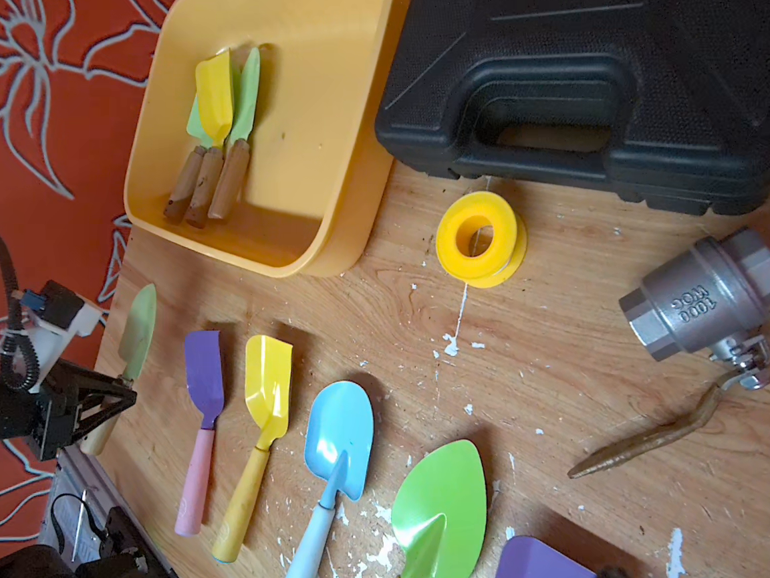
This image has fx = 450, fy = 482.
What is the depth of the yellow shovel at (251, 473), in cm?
40.4
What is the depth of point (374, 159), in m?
0.353
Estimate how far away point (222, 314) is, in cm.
51.9
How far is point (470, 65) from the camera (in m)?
0.278
